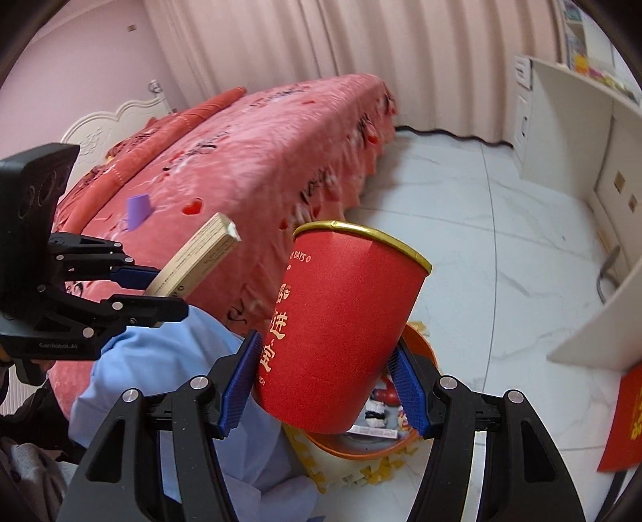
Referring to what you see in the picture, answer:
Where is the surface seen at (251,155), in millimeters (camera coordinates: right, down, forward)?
(-157, -270, 512)

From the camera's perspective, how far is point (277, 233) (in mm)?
589

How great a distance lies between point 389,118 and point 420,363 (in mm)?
1413

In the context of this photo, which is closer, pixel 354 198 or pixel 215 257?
pixel 215 257

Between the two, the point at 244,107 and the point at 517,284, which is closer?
the point at 517,284

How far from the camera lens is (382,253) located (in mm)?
88

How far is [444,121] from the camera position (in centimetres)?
129.9

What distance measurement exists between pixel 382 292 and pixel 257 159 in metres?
0.520

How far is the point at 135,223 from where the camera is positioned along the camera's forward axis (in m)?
0.424

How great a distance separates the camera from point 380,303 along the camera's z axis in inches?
3.51

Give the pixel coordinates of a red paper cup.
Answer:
(341, 321)

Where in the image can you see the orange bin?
(360, 455)

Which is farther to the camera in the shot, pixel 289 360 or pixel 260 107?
pixel 260 107

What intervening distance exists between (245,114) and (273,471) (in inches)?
48.78

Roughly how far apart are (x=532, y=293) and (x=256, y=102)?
150.7 centimetres

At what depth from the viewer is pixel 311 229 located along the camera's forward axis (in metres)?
0.099

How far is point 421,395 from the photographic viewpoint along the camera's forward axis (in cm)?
7.0

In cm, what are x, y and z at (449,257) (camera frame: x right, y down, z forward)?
(47.0, -5.6, 81.3)

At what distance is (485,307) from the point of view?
66.1cm
